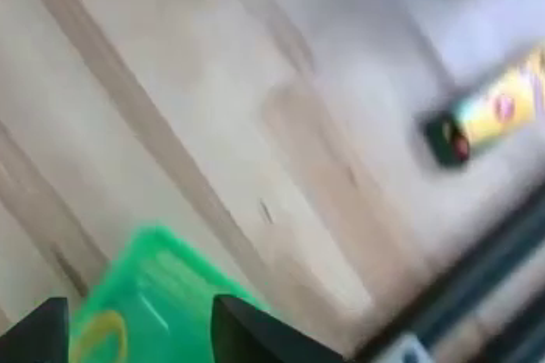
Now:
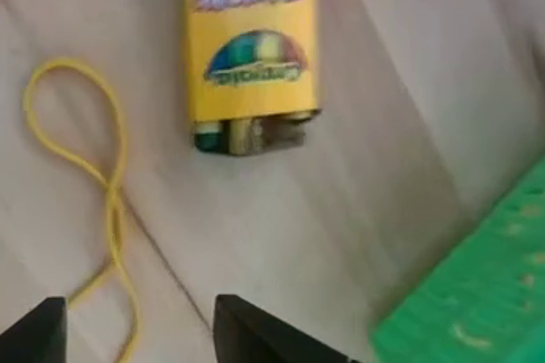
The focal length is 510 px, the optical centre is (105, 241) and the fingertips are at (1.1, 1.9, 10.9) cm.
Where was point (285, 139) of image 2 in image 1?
out of view
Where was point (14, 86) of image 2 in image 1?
out of view
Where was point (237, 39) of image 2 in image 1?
out of view
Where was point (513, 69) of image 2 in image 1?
[48, 269]
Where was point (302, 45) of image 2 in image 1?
out of view
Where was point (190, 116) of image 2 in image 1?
out of view
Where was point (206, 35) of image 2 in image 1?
out of view
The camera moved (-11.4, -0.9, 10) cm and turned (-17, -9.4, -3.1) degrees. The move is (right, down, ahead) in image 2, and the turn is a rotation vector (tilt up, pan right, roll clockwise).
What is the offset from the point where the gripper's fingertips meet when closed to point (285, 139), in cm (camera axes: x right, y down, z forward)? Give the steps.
Match in image 1: out of view, so can't triangulate
Depth by eye ≈ 15.1 cm
Right of the camera = (x - centre x) * depth / focal length = (285 - 105) * 15.1 / 510 = 5.3 cm
Down from the camera = (y - centre y) * depth / focal length = (139 - 241) * 15.1 / 510 = -3.0 cm
From the fingertips = (right, down, depth) - fingertips = (5.3, -3.0, 15.1) - (1.1, 1.9, 10.9) = (4.2, -4.9, 4.2) cm
Between the fingers? no
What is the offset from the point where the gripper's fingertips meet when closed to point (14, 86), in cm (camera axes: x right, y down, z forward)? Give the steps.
Match in image 1: out of view, so can't triangulate
Depth by eye ≈ 15.5 cm
Right of the camera = (x - centre x) * depth / focal length = (14 - 105) * 15.5 / 510 = -2.8 cm
Down from the camera = (y - centre y) * depth / focal length = (86 - 241) * 15.5 / 510 = -4.7 cm
From the fingertips = (right, down, depth) - fingertips = (-2.8, -4.7, 15.5) - (1.1, 1.9, 10.9) = (-3.9, -6.6, 4.6) cm
Between the fingers? no
